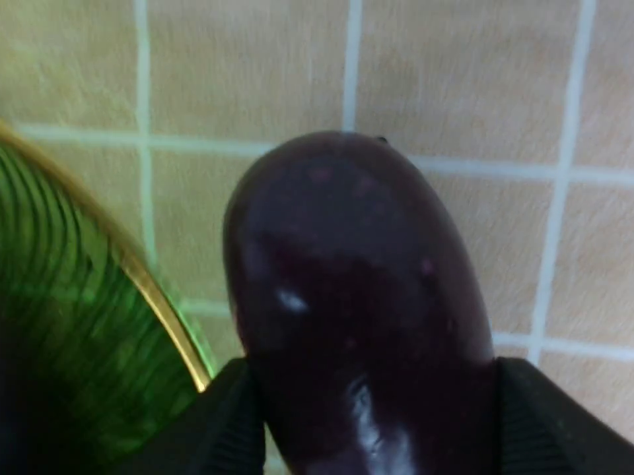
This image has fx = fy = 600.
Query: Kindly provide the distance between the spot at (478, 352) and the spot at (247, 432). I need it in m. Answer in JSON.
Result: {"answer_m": 0.042}
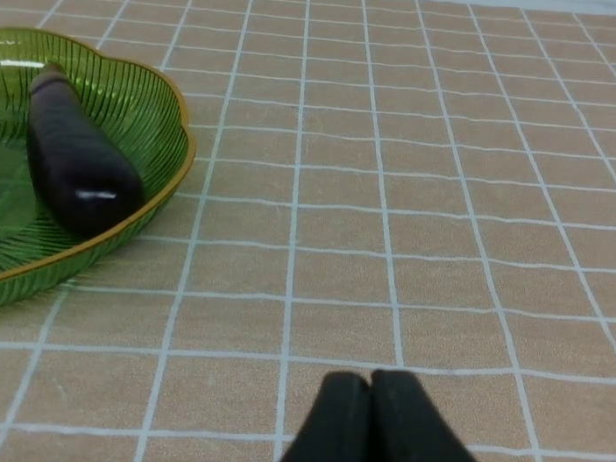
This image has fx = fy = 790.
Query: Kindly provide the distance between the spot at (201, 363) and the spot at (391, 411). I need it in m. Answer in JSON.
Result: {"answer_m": 0.212}
